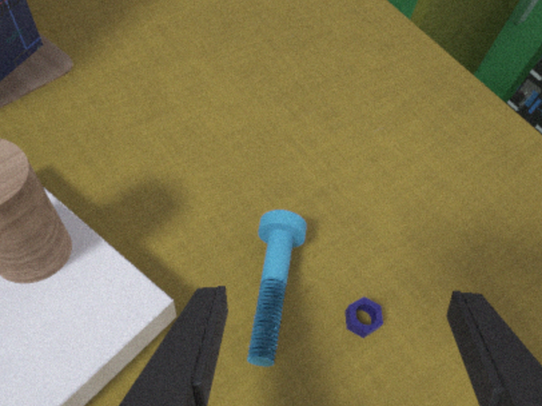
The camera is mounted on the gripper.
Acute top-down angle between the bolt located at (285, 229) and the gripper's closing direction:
84°
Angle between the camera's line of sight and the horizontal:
55°
